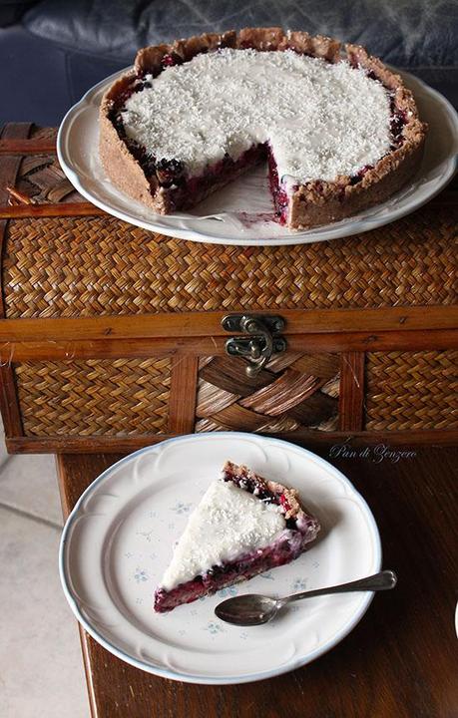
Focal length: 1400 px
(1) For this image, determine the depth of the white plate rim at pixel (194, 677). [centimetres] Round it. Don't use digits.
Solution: eighty-four centimetres
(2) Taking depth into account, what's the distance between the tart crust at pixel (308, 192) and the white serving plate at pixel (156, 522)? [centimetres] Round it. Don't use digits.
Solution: twenty-four centimetres
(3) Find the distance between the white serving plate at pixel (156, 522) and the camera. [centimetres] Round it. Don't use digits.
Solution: ninety-four centimetres
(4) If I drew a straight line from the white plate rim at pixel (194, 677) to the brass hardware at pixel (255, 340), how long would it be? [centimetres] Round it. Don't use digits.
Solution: twenty-five centimetres
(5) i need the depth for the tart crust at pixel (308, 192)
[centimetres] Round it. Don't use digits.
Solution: ninety-five centimetres
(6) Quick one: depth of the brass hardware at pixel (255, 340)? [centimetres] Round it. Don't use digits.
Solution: ninety-eight centimetres
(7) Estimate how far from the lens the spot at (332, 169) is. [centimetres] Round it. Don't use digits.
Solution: ninety-nine centimetres
